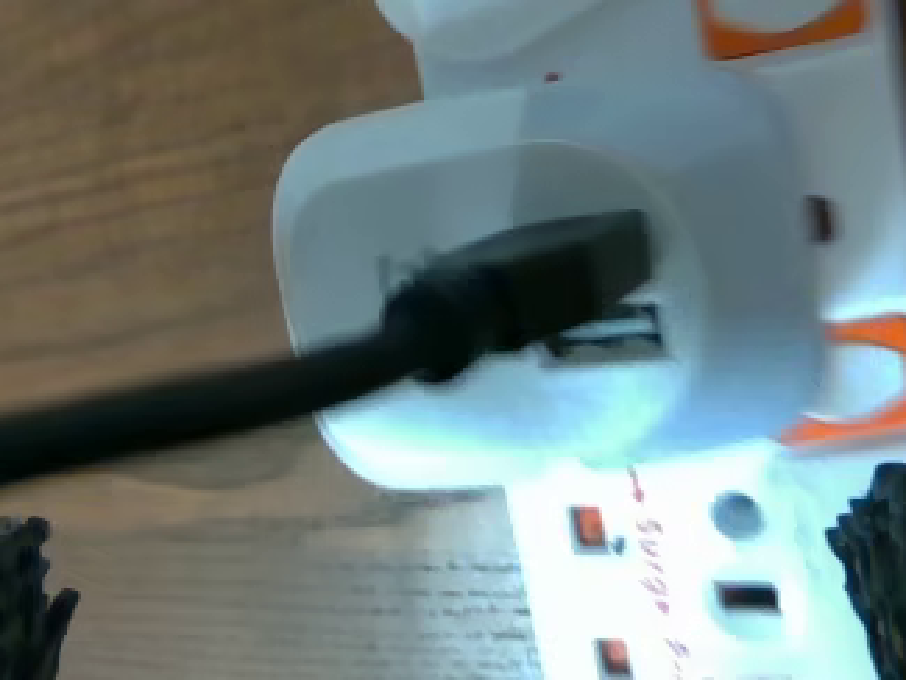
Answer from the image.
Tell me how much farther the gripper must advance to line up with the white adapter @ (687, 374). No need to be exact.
roughly 12 millimeters
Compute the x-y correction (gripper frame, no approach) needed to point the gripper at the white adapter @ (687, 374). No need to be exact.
30 millimeters to the right, 17 millimeters up
